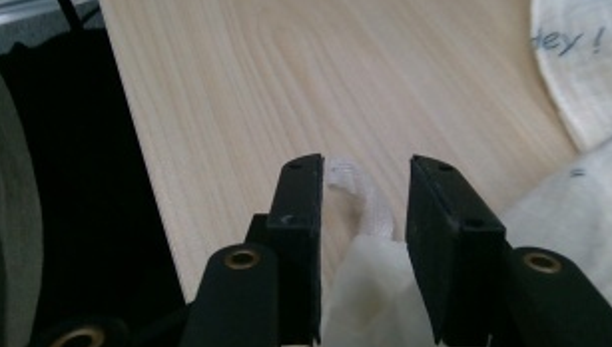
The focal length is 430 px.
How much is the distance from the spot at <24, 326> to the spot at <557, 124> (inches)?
10.3 in
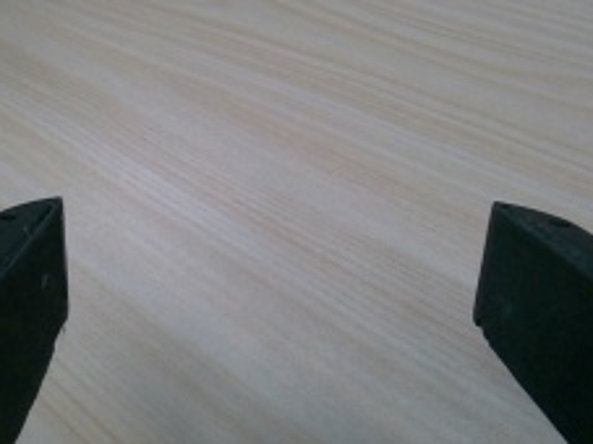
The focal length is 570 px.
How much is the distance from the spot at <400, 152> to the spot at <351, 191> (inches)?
0.9 in
